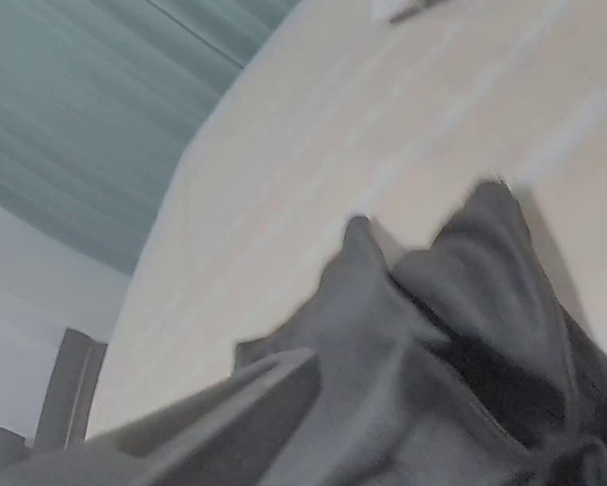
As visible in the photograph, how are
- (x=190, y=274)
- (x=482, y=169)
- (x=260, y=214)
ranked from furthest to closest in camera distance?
(x=190, y=274), (x=260, y=214), (x=482, y=169)

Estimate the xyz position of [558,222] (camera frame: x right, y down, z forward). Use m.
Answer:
(0.091, -0.004, 0.130)

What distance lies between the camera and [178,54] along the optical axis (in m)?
1.631

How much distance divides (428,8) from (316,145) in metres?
0.161

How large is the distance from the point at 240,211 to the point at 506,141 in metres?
0.378

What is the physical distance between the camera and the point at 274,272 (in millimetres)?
340

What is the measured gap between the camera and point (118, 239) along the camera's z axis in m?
2.487

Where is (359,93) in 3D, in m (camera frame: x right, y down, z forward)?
(0.044, -0.129, 0.345)

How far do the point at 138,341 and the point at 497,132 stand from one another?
0.747 meters

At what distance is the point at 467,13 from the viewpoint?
0.806 ft

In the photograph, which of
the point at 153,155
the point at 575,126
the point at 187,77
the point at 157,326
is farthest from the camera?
the point at 153,155

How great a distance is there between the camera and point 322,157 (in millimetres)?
352

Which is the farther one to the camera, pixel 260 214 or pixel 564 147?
pixel 260 214

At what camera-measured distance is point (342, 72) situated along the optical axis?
1.358 ft

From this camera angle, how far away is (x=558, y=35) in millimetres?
158

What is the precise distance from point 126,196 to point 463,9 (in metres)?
2.247

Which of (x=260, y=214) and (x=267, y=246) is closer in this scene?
(x=267, y=246)

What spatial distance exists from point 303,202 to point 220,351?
0.494 feet

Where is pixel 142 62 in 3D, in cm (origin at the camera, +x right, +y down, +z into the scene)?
(-71.6, -69.3, 167.0)

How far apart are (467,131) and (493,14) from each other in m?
0.098

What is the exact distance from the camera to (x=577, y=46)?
145 mm

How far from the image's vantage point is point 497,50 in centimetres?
19.9
